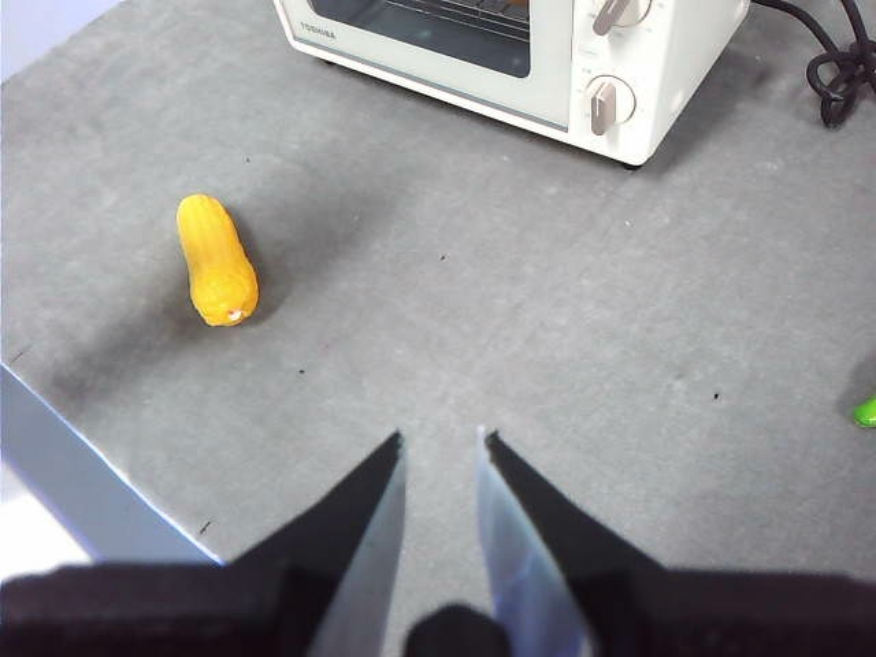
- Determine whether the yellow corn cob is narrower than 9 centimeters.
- Yes.
